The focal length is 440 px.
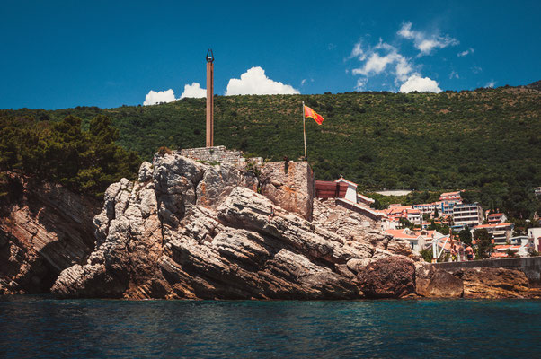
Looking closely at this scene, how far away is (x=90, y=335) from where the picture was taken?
47.3 ft

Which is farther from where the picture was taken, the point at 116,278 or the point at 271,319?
the point at 116,278

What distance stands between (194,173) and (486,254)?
126 feet

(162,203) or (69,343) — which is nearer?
(69,343)

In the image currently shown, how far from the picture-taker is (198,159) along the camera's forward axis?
27.6 metres

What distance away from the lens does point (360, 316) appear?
17.6 m

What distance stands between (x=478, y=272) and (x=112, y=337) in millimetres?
20627

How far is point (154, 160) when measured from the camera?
27.8 metres

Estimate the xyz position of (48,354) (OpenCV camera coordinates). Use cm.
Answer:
(-602, 473, 1180)

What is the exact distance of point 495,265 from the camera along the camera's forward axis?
25.5 metres

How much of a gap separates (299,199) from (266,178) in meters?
2.52

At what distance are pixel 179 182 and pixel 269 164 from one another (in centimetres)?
552

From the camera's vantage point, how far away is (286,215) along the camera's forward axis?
24.2 m

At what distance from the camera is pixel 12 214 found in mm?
31109

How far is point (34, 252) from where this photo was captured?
1217 inches

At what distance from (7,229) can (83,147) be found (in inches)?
303

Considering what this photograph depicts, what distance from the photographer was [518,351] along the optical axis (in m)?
11.6

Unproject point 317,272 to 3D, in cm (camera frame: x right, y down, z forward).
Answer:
(252, 496, 2328)

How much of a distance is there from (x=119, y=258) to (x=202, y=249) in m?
5.41

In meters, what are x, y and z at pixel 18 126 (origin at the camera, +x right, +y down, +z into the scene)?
(-22.57, -4.79, 39.06)

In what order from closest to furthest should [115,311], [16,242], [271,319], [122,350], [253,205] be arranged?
[122,350]
[271,319]
[115,311]
[253,205]
[16,242]

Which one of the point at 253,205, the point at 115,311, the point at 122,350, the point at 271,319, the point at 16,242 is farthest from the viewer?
the point at 16,242
